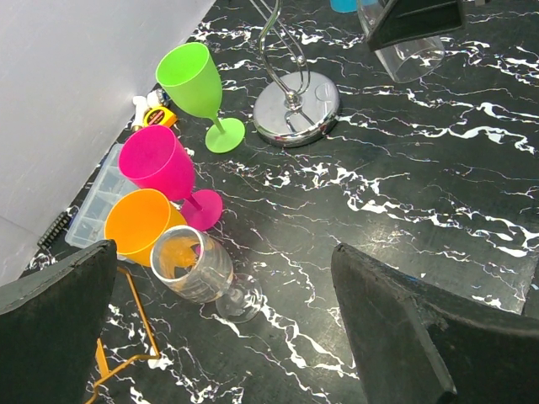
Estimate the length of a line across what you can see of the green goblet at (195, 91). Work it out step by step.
Actual span: about 18.3 cm
Opposite edges: (174, 49), (226, 151)
Apparent span = sqrt((226 - 174)^2 + (151 - 49)^2) = 114 px
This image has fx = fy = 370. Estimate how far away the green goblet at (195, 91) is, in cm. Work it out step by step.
Distance = focal length * actual span / apparent span = 370 * 18.3 / 114 = 59.4 cm
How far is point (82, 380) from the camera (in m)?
0.117
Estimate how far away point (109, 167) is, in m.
0.661
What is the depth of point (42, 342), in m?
0.091
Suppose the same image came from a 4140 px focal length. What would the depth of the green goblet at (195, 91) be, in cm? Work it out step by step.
Distance = focal length * actual span / apparent span = 4140 * 18.3 / 114 = 664.6 cm
